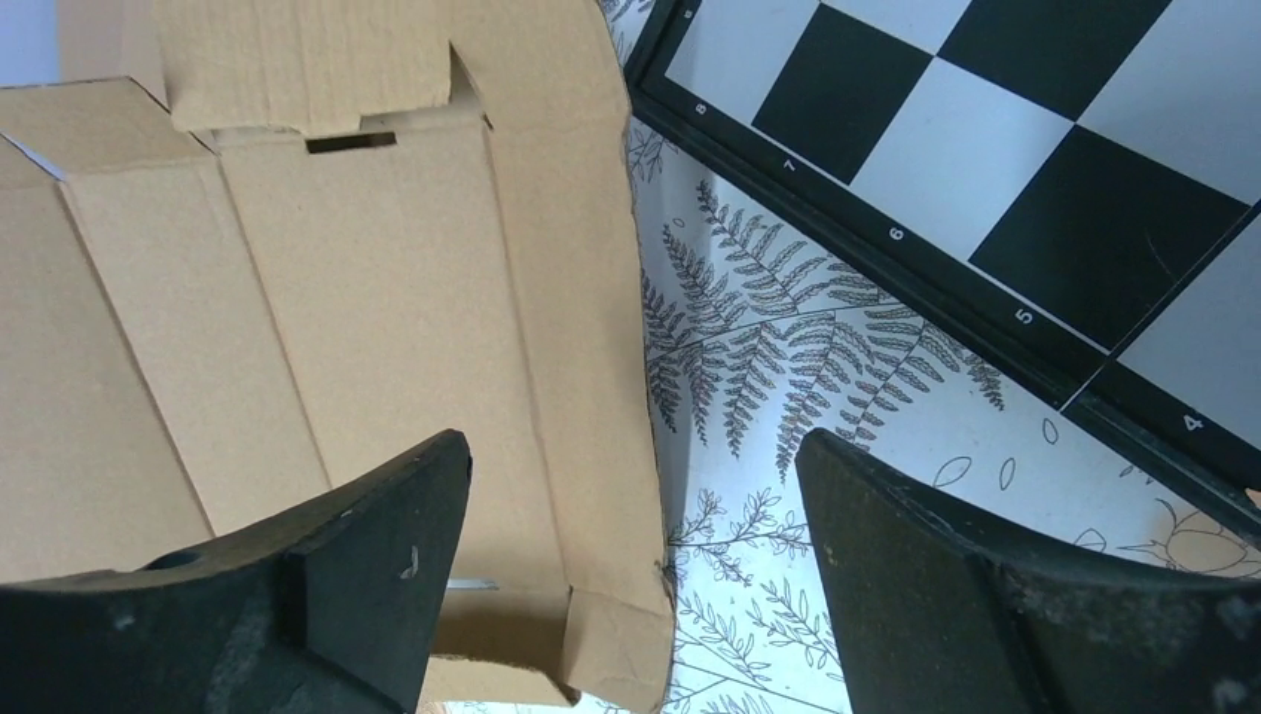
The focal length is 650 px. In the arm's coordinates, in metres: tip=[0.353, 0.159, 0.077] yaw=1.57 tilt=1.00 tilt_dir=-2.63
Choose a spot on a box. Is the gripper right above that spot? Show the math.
Box: at (330, 289)
Going straight down, the gripper lands at: (773, 411)
Gap right in the image ≈ -0.124 m
Gap up in the image ≈ 0.041 m
Image right, in the arm's axes = (cos(yaw), sin(yaw)) = (cos(1.57), sin(1.57)) = (0.001, 1.000)
Image up, in the arm's axes = (-sin(yaw), cos(yaw)) = (-1.000, 0.001)
Move = gap right * image right + gap up * image up = -0.124 * (0.001, 1.000) + 0.041 * (-1.000, 0.001) = (-0.041, -0.124) m
Goal = tip + move = (0.353, 0.159) + (-0.041, -0.124) = (0.312, 0.035) m
Length of the move = sqrt((-0.041)^2 + (-0.124)^2) = 0.131 m
Lined up (within 0.02 m)? 0.131 >= 0.02, so no
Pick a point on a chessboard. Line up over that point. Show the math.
Chessboard: at (1004, 145)
Going straight down, the gripper lands at: (773, 411)
Gap right in the image ≈ 0.068 m
Gap up in the image ≈ 0.068 m
Image right, in the arm's axes = (cos(yaw), sin(yaw)) = (cos(1.57), sin(1.57)) = (0.001, 1.000)
Image up, in the arm's axes = (-sin(yaw), cos(yaw)) = (-1.000, 0.001)
Move = gap right * image right + gap up * image up = 0.068 * (0.001, 1.000) + 0.068 * (-1.000, 0.001) = (-0.068, 0.068) m
Goal = tip + move = (0.353, 0.159) + (-0.068, 0.068) = (0.285, 0.227) m
Length of the move = sqrt((-0.068)^2 + 0.068^2) = 0.096 m
Already lined up (within 0.02 m)? 0.096 >= 0.02, so no
